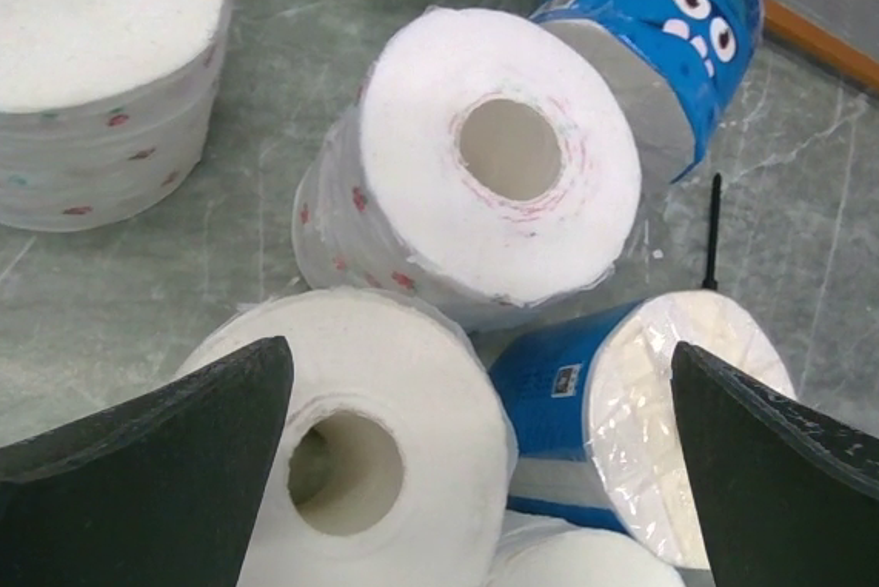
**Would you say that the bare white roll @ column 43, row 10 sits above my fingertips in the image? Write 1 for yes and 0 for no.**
1.

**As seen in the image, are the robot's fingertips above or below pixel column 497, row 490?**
Above.

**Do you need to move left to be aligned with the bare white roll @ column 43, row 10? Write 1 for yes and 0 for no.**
1

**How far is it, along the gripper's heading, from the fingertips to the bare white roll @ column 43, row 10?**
Around 3.2 inches.

